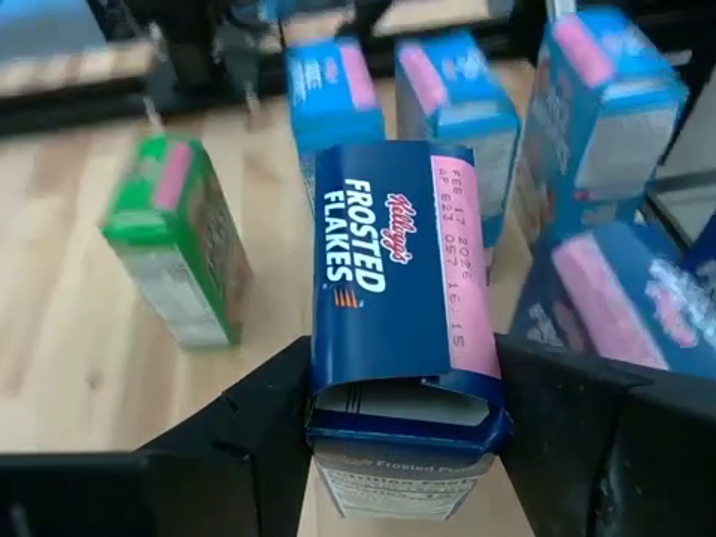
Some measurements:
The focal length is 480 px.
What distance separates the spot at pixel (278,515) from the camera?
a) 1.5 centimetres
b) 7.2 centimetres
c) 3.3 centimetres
b
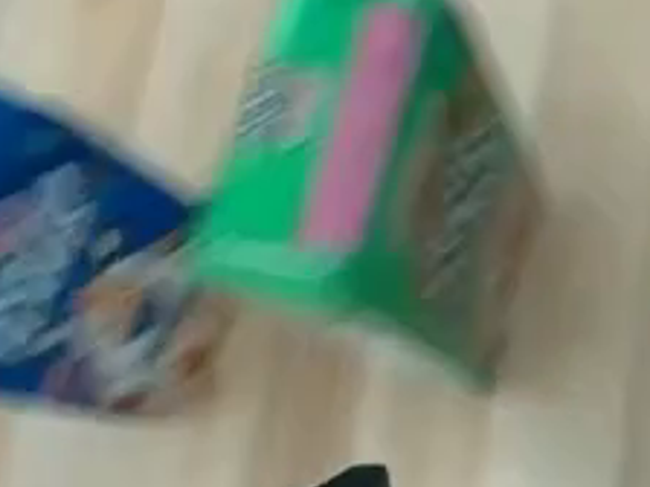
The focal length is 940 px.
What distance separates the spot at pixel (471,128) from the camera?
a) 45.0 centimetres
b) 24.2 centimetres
b
